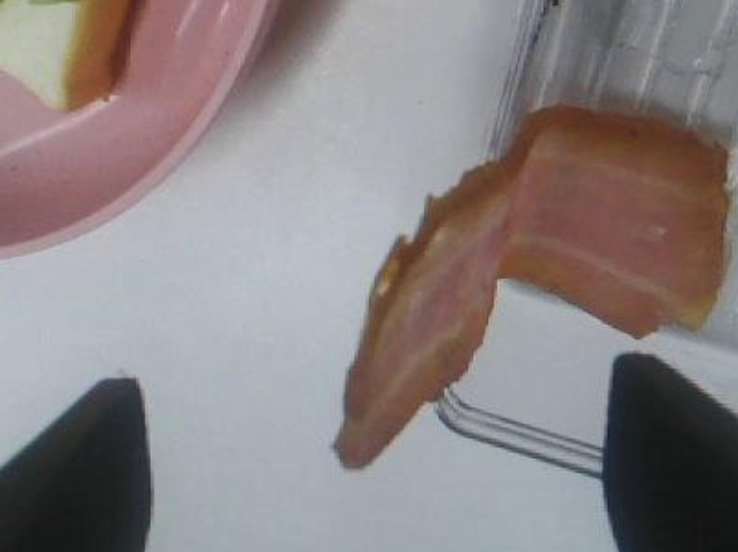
### Which way to the pinkish streaked meat slice at (x=581, y=230) from the tool tip, left or right?
right

### How far is the pinkish streaked meat slice at (x=581, y=230) in front of your fingers, counting only the direction they point?
approximately 8.3 centimetres

